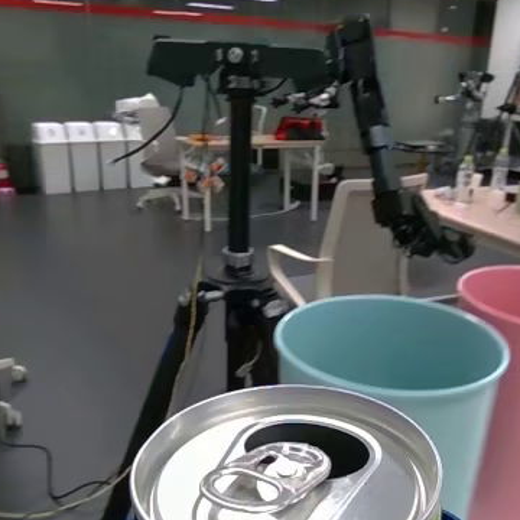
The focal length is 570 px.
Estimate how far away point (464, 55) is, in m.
7.95
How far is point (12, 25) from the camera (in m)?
5.70
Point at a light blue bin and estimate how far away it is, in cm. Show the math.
Pixel: (448, 374)
Edges: (317, 302), (486, 431)
Size in pixels = √((486 - 317)² + (431 - 302)²) = 213 px
True size ≈ 16.5 cm
Distance from the camera = focal length × true size / size in pixels = 570 × 16.5 / 213 = 44.2 cm
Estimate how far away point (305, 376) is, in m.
0.36
